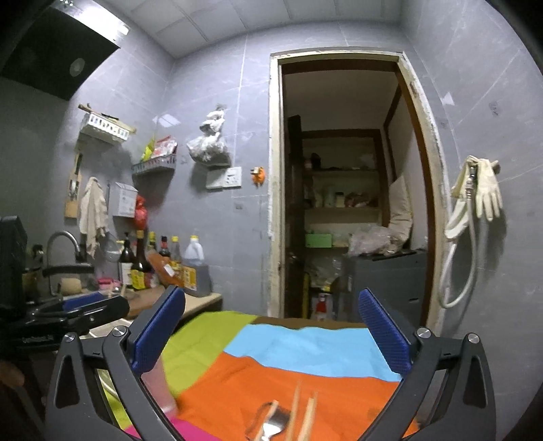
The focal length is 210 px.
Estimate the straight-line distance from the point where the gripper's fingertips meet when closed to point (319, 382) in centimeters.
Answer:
28.8

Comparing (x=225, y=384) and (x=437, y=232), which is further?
(x=437, y=232)

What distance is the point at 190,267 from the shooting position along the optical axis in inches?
31.39

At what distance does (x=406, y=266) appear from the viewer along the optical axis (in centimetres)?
98.2

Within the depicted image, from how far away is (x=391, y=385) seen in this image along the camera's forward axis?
225 mm

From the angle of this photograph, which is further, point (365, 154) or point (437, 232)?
point (365, 154)

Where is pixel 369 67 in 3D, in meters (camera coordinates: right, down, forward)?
(0.571, -0.908, 0.829)

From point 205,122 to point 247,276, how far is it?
0.70m

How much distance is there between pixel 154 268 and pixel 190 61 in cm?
134.9

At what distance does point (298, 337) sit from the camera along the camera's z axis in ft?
1.44

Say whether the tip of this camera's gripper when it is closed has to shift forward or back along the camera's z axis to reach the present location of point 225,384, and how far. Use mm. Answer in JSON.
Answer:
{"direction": "forward", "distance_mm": 143}

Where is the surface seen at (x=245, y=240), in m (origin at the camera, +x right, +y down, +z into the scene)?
(-0.097, 0.056, 0.845)

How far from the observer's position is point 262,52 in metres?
0.88

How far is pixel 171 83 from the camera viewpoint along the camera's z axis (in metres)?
1.06

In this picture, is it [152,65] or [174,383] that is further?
[152,65]

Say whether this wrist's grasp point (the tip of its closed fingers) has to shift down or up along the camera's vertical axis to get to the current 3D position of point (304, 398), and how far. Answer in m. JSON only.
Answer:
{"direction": "down", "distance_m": 0.233}

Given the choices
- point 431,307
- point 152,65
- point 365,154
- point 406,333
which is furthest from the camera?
point 365,154

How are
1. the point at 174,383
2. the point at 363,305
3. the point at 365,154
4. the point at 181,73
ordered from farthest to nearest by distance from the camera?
the point at 365,154, the point at 181,73, the point at 174,383, the point at 363,305

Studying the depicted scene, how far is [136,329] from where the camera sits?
0.07m

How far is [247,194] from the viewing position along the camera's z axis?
85.2 centimetres

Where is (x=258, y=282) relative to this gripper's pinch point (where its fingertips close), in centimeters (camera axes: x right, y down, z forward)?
(-4.4, 18.9, 69.5)

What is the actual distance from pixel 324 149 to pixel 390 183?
77.7 cm

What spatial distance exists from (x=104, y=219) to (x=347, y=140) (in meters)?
2.20

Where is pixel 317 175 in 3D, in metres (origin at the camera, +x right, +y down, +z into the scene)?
(0.496, -0.528, 2.064)

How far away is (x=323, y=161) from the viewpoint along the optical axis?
6.759ft

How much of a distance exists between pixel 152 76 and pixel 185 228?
104.3cm

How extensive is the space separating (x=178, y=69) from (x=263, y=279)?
148.5 cm
